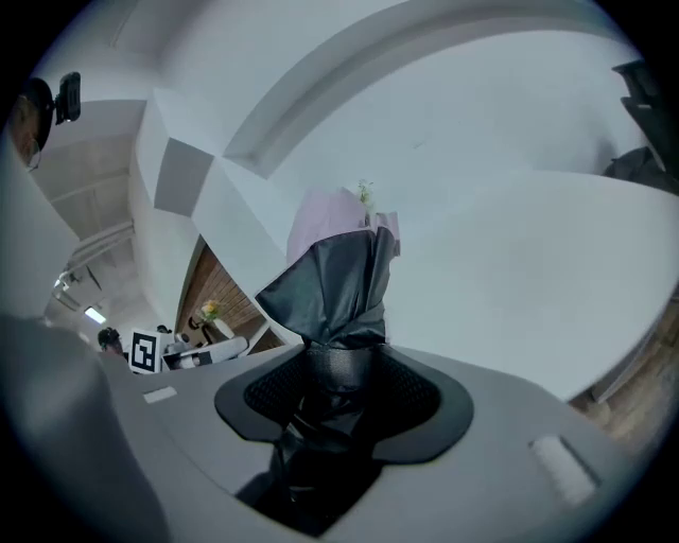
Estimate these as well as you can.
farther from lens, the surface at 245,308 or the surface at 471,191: the surface at 245,308
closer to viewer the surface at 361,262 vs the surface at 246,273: the surface at 361,262
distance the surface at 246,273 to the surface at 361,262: 73.6 cm
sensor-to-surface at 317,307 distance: 9.8 cm
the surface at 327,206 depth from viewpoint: 11.5 cm
